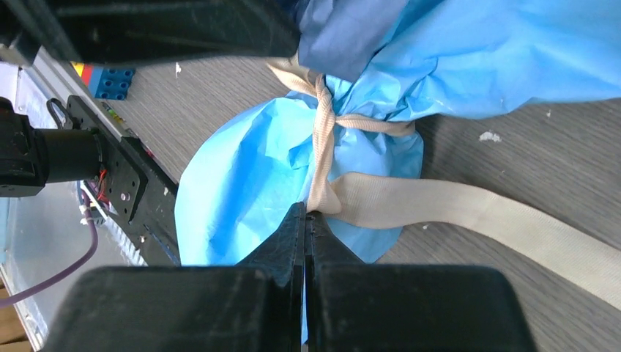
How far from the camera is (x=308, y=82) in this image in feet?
0.49

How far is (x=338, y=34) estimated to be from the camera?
115 millimetres

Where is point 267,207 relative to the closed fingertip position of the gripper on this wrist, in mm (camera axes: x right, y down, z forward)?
(-19, -2, 8)

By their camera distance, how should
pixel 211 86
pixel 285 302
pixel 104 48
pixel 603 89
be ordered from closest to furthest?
pixel 285 302
pixel 104 48
pixel 603 89
pixel 211 86

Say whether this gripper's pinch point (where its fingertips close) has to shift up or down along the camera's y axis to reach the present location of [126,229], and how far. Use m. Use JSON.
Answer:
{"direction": "down", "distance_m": 0.046}

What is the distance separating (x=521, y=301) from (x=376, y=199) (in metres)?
0.10

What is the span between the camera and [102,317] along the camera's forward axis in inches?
1.23

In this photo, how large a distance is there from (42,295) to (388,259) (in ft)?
2.27

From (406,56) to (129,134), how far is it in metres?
0.34

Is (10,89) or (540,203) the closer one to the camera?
(540,203)

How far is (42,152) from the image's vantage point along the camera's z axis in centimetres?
33.0

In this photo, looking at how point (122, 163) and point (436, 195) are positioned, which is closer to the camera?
point (436, 195)

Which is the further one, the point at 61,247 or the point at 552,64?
the point at 61,247

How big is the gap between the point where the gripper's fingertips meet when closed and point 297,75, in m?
0.07

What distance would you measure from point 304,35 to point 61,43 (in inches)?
3.15

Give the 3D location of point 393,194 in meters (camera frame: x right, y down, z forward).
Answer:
(0.041, 0.009, 0.159)

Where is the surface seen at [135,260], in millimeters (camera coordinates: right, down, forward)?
(-216, 102, 384)

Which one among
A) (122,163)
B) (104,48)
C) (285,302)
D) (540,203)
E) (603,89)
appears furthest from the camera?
(122,163)

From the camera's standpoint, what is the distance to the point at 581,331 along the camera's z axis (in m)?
0.16

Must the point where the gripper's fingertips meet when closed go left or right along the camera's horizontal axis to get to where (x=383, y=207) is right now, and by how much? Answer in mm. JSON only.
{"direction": "right", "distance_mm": 38}

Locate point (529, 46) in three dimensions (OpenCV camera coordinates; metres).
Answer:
(0.098, -0.059, 0.141)

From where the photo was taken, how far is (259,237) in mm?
158

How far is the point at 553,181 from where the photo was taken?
0.512 ft

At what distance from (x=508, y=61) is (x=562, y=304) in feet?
0.41

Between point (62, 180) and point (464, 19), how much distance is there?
1.388 ft

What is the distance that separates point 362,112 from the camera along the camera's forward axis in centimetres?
14.6

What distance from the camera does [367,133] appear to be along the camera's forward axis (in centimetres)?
14.6
